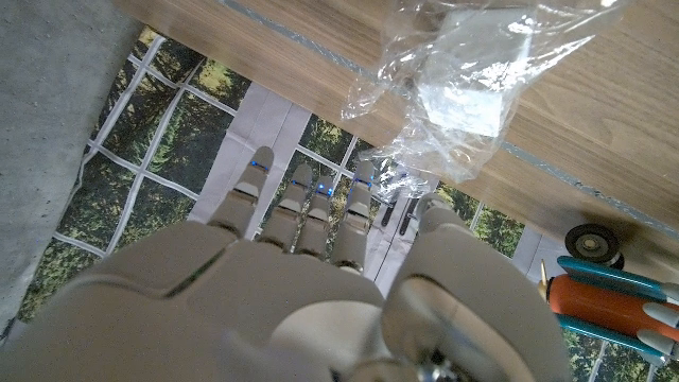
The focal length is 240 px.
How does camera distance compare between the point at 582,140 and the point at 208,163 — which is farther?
the point at 208,163

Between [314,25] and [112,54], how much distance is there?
0.594 meters

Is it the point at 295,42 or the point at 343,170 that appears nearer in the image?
the point at 295,42

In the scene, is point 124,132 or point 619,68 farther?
point 124,132

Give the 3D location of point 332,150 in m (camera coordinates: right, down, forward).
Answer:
(-0.026, -0.105, 0.550)

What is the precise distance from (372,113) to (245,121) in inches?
12.44

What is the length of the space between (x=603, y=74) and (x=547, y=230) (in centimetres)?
47.1

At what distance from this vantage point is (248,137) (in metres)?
0.541

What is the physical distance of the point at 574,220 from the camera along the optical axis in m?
0.395

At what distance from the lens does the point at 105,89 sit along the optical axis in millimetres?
547

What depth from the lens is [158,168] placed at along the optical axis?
20.81 inches

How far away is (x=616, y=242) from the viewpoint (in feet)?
1.161

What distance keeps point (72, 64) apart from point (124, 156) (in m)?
0.195

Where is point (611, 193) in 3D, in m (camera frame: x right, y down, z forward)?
(0.313, -0.006, 0.276)

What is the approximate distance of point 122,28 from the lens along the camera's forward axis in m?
0.538

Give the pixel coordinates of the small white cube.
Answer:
(465, 94)

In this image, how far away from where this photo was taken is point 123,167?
1.695ft

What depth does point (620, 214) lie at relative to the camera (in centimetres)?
31.0
